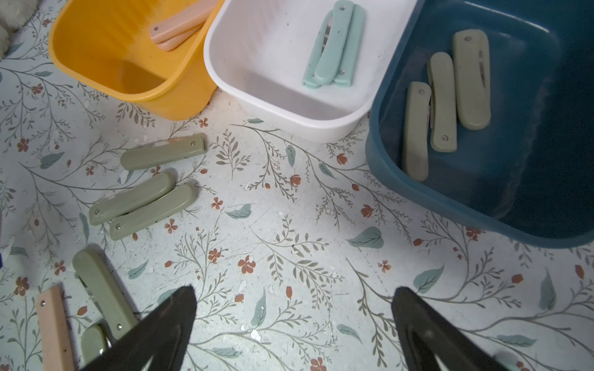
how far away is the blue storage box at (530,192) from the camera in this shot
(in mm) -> Estimated at 182 mm.
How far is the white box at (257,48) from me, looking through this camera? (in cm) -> About 25.2 cm from the camera.
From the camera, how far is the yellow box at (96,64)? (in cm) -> Depth: 25.5 cm.
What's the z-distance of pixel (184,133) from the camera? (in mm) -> Approximately 252 mm.
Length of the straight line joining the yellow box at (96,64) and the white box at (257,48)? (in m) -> 0.199 m
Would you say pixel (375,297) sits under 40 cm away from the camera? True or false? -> True.
